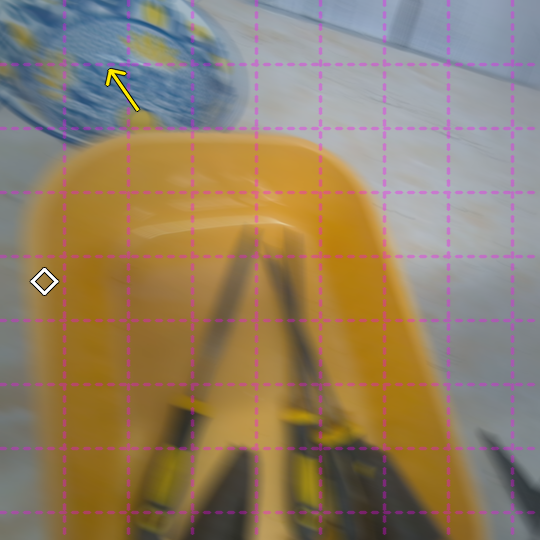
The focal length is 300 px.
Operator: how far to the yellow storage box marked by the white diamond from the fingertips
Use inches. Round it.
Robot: around 4 inches
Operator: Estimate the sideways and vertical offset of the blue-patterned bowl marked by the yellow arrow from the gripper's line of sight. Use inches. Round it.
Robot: 5 inches to the left and 4 inches up
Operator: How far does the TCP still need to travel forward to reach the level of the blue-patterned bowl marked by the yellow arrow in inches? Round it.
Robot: around 7 inches
